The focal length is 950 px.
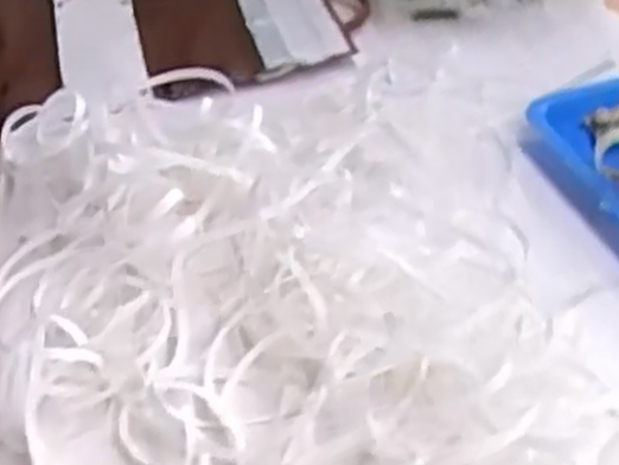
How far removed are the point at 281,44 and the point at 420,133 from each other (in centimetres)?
26.8

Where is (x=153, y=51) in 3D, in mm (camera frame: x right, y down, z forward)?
(-183, -212, 1111)

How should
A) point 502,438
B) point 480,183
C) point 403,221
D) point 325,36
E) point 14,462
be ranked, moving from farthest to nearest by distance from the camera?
point 325,36
point 480,183
point 403,221
point 14,462
point 502,438

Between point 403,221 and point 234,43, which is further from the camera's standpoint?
point 234,43

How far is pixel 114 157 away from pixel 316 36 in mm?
323

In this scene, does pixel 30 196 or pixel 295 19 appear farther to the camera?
pixel 295 19

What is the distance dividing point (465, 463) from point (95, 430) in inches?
9.57

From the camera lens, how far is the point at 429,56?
0.90 m

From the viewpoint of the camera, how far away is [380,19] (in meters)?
1.02

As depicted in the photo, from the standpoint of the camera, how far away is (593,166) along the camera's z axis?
75.0 cm

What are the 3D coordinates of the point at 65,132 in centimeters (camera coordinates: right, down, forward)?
(-21.3, -8.8, 83.5)

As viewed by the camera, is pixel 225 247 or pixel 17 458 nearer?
pixel 17 458

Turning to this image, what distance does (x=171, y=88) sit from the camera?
932 mm

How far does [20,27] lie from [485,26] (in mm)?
501

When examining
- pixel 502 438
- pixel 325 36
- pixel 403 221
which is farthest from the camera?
pixel 325 36

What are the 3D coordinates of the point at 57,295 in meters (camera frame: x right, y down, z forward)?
(-0.191, 0.048, 0.729)

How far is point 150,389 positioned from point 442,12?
54.5cm

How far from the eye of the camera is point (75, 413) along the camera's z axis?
0.65 m

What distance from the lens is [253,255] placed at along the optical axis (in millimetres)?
730

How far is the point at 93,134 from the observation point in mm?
820

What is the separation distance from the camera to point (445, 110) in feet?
2.82

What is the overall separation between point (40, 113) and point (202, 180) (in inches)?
7.22

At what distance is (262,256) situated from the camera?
72.9 cm
